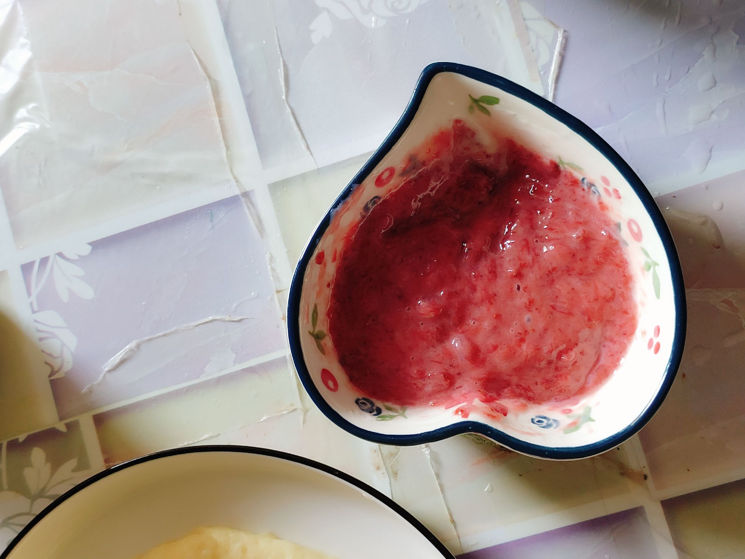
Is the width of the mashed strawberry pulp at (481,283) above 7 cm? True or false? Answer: true
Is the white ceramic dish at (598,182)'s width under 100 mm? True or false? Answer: false
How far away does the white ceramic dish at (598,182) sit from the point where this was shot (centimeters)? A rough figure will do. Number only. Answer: 24
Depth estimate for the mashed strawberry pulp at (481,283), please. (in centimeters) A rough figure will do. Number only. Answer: 26
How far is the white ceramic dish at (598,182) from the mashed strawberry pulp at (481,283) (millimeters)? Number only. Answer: 56
